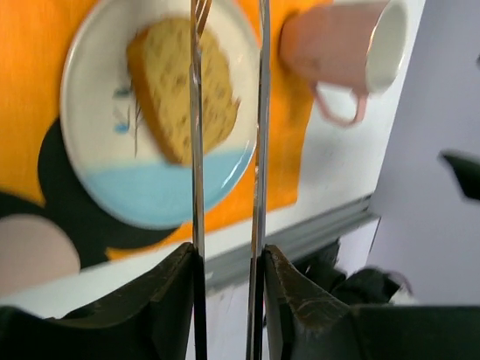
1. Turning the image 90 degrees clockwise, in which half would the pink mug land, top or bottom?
Bottom.
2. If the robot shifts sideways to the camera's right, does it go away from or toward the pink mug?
Toward.
